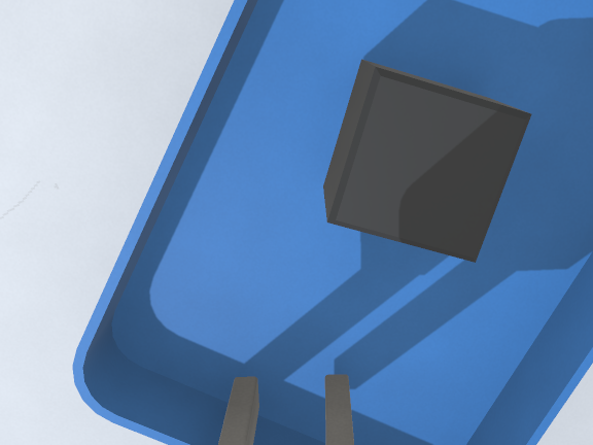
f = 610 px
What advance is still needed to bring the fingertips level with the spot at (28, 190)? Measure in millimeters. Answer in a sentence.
The forward offset of the spot at (28, 190) from the gripper's fingertips along the approach axis is 6 millimeters.
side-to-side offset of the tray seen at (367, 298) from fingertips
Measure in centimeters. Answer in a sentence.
For the fingers to line up with the tray seen at (367, 298), the hand should shift 2.1 centimeters to the right.
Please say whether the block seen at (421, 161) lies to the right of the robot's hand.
yes
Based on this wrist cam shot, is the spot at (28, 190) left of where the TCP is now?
yes
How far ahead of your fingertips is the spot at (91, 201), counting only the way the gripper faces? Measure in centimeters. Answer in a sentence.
Measured along the approach axis, the fingertips are short of the spot at (91, 201) by 0.6 centimeters.
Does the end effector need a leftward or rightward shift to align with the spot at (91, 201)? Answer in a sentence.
Compared with the jaws, the spot at (91, 201) is off to the left.
